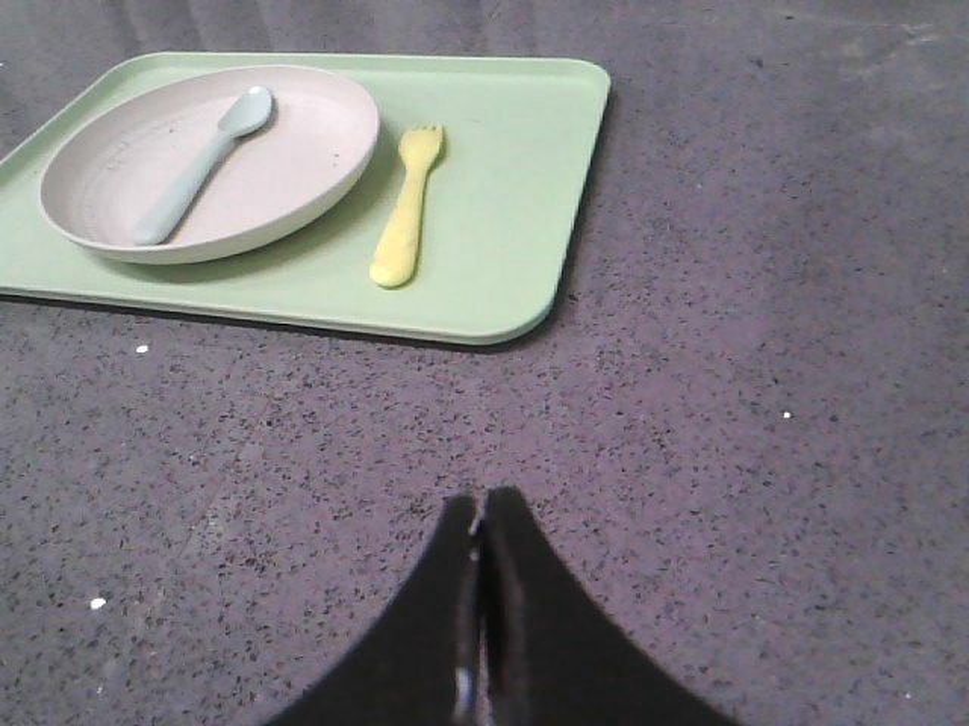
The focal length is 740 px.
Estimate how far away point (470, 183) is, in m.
0.43
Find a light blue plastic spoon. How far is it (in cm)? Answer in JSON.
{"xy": [250, 112], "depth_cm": 49.2}
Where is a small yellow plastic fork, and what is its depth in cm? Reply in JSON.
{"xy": [395, 256], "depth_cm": 38.4}
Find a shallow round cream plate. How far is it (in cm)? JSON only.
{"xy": [294, 167], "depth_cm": 45.8}
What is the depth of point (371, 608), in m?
0.26
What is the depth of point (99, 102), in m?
0.55
